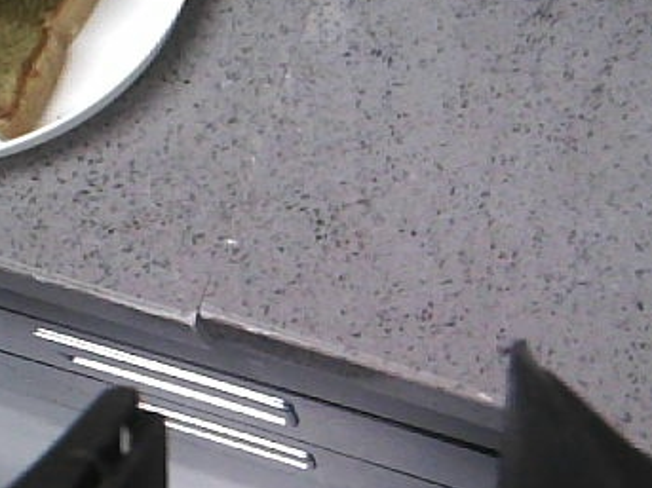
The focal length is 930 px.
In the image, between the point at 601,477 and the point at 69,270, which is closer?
the point at 601,477

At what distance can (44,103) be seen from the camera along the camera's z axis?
1.061 ft

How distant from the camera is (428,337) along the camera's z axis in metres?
0.301

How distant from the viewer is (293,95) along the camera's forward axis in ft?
1.091

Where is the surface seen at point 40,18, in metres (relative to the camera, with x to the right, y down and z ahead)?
(-0.099, -0.079, 0.321)

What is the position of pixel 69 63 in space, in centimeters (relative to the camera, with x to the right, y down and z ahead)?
(-9.2, -6.4, 33.0)

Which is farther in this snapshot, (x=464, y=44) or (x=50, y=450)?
(x=464, y=44)

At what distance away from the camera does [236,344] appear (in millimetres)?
320

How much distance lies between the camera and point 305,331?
303mm

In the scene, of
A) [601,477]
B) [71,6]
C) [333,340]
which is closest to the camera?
[601,477]

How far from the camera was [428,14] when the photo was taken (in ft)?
1.123

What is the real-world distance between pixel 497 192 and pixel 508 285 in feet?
0.107

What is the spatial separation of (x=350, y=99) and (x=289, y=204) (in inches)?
1.78

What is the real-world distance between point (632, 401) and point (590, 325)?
0.026 m

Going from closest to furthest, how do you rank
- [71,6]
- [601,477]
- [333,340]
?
[601,477] → [333,340] → [71,6]

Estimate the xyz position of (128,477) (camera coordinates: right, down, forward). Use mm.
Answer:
(-21, 25, 100)

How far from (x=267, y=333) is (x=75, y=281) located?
0.067 metres

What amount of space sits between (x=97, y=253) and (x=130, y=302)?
21 mm

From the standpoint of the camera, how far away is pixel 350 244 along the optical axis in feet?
1.027

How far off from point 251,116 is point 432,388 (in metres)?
0.113

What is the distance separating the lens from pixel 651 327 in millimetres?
300

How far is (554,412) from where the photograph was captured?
0.329ft
